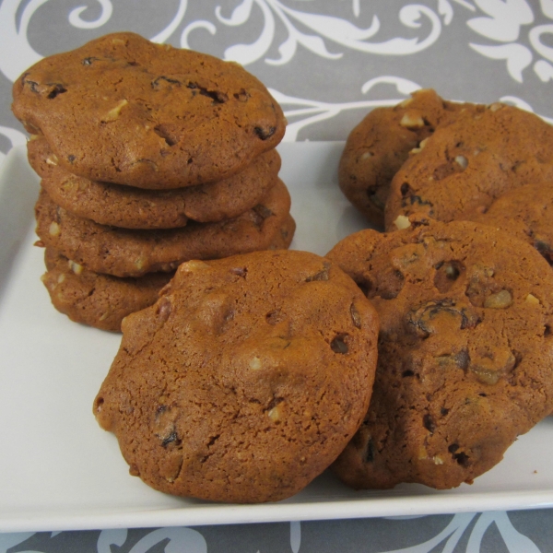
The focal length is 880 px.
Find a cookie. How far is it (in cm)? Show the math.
Pixel: (243, 378)
Endpoints: (124, 452), (365, 298)
Apparent size = √((365 − 124)² + (452 − 298)²) = 286 px
Physical size ≈ 7.0 cm
Distance from the camera = focal length × physical size ÷ apparent size = 880 × 7.0 ÷ 286 = 21.5 cm
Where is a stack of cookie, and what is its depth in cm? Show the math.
Pixel: (146, 169)
Endpoints: (65, 312), (212, 58)
Apparent size = √((212 − 65)² + (312 − 58)²) = 293 px
Physical size ≈ 8.0 cm
Distance from the camera = focal length × physical size ÷ apparent size = 880 × 8.0 ÷ 293 = 24.0 cm
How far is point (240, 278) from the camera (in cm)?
22.8
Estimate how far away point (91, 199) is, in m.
0.237
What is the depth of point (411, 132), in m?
0.296
